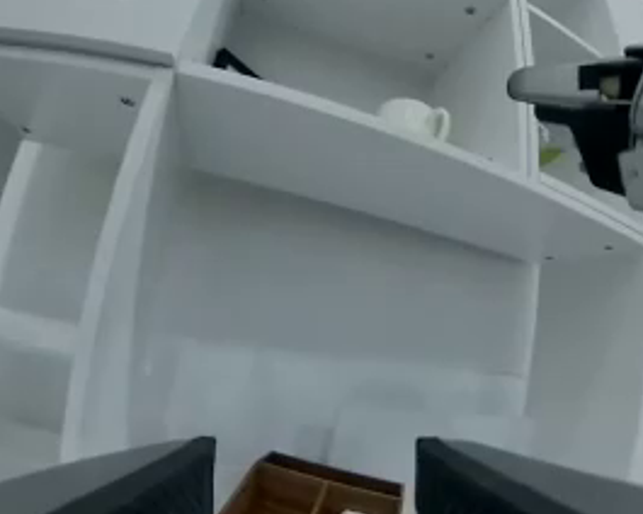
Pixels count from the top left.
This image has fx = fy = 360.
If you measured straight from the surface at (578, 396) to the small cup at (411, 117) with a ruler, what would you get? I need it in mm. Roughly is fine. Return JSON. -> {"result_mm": 541}
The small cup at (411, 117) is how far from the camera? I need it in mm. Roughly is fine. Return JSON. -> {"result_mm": 446}
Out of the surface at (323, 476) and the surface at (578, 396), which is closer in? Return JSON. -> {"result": "surface at (323, 476)"}
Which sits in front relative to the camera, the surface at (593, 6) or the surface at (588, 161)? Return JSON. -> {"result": "surface at (588, 161)"}
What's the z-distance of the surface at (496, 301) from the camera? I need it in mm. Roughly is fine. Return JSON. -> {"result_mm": 675}
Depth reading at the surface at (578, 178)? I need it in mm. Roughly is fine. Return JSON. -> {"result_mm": 616}
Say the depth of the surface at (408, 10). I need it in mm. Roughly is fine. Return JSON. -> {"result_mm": 529}
